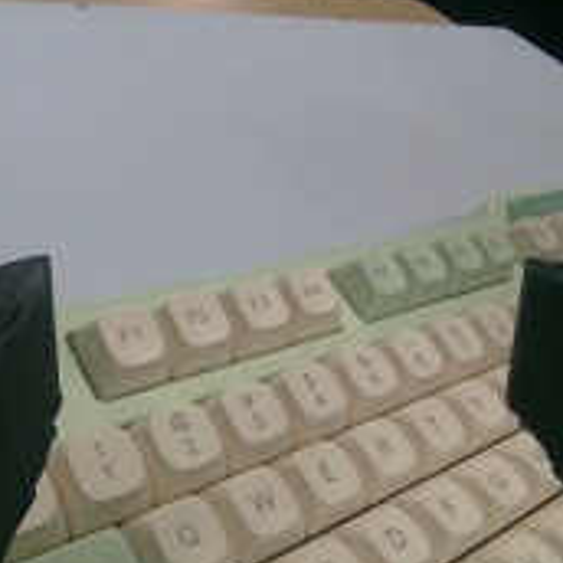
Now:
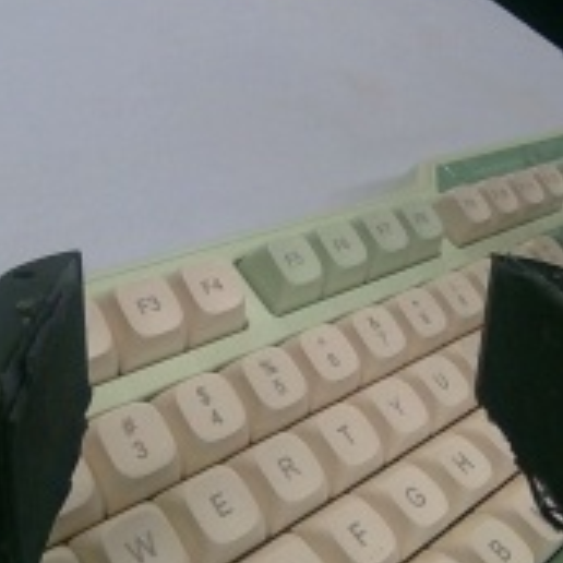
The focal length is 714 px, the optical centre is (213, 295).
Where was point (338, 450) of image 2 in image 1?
[375, 460]
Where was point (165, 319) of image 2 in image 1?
[213, 330]
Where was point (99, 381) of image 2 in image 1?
[152, 385]
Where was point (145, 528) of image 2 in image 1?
[192, 518]
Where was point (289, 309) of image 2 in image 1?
[324, 333]
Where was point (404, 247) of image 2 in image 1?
[443, 278]
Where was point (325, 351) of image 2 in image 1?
[365, 370]
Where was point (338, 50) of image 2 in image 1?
[395, 101]
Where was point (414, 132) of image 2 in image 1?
[468, 177]
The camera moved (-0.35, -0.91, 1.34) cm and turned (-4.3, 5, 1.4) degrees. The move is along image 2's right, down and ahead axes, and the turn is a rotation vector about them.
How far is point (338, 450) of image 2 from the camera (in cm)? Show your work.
Same point in image 1: (375, 460)
Lens distortion: small
Corrected for the turn = (375, 460) rotated by (4.3, -5, -1.4) degrees = (312, 399)
Parallax in y = 399 - 450 = -51 px
Pixels from centre = 399 - 295 = 104 px
Depth = (focal length * move down - pixels from centre * move ahead) / parallax = (714 * (-0.91) - 104 * 1.34) / (-51) = (-649.74 - 139.36) / (-51) = -789.1 / (-51) = 15.5 cm
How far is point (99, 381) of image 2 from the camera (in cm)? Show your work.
Same point in image 1: (152, 385)
Lens distortion: small
Corrected for the turn = (152, 385) rotated by (4.3, -5, -1.4) degrees = (91, 334)
Parallax in y = 334 - 381 = -47 px
Pixels from centre = 334 - 295 = 39 px
Depth = (focal length * move down - pixels from centre * move ahead) / parallax = (714 * (-0.91) - 39 * 1.34) / (-47) = (-649.74 - 52.26) / (-47) = -702 / (-47) = 14.9 cm
